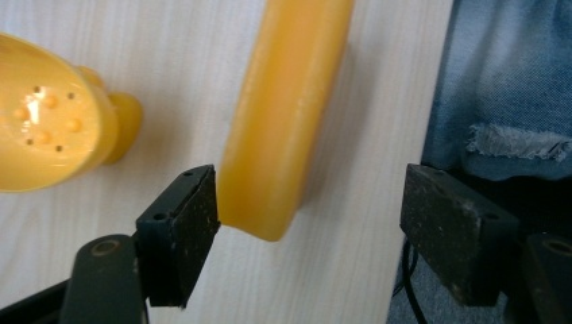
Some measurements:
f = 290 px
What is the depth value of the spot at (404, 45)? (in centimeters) The spot at (404, 45) sits about 16 centimeters away.
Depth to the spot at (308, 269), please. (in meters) Somewhere near 0.17 meters.
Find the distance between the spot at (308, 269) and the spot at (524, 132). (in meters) ~0.17 meters
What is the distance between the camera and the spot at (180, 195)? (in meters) The depth is 0.08 meters.
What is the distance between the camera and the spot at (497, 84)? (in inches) The camera is 8 inches from the spot at (497, 84).
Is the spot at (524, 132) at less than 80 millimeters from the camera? Nope
